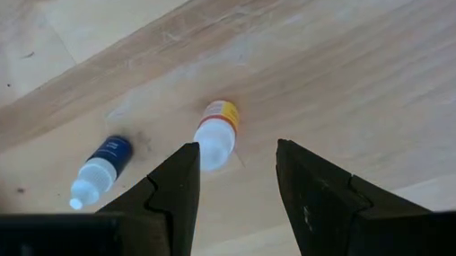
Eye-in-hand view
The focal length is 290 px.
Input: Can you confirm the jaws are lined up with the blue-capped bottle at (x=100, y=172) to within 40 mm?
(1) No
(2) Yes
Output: 1
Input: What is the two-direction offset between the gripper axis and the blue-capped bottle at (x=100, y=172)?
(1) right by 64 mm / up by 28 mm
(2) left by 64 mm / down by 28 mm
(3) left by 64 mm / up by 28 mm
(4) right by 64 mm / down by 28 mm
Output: 2
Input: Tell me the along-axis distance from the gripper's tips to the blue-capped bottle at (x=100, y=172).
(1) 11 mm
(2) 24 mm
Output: 2
